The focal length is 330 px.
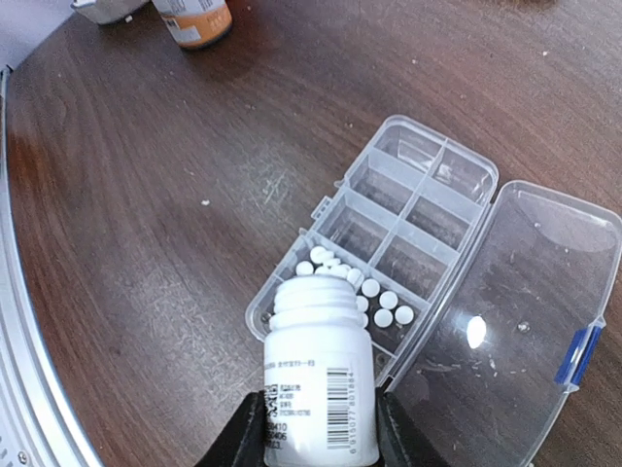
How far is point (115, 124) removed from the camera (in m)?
0.219

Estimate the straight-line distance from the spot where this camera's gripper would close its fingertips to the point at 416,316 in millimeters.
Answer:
66

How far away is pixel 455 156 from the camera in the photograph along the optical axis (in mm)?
150

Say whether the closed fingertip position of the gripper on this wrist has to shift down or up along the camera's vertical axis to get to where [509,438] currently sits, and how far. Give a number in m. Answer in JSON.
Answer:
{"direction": "down", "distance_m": 0.041}

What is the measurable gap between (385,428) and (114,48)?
389 mm

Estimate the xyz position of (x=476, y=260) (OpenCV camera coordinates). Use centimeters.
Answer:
(7.7, 1.4, 14.5)

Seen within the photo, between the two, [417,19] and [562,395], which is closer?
[562,395]

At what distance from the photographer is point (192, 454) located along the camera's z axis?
0.431 feet

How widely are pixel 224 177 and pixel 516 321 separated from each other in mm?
172

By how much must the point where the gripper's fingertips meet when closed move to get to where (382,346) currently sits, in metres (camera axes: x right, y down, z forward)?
(0.028, -0.004, 0.046)

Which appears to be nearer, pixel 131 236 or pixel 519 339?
pixel 519 339

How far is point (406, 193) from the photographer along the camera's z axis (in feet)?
0.510

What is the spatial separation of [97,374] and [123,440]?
0.042 metres

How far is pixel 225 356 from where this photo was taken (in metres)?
0.148

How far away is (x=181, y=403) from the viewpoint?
0.142m

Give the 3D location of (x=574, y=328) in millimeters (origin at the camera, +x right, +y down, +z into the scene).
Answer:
(130, 49, 125)

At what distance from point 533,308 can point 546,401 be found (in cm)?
4.7

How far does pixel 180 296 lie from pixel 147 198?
0.069m

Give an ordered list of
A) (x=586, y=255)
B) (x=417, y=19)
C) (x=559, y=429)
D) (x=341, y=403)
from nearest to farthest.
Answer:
1. (x=341, y=403)
2. (x=559, y=429)
3. (x=586, y=255)
4. (x=417, y=19)

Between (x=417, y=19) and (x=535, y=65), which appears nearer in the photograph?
(x=535, y=65)

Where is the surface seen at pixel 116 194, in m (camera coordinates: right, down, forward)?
(-0.134, -0.025, 0.193)

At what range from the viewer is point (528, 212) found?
0.149 m

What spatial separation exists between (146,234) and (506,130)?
22.3 centimetres

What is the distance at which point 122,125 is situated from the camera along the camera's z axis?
0.216 m

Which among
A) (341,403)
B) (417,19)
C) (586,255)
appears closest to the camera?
(341,403)

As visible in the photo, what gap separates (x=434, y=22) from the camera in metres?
0.208

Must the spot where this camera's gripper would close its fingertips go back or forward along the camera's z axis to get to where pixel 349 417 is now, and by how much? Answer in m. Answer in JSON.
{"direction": "back", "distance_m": 0.020}
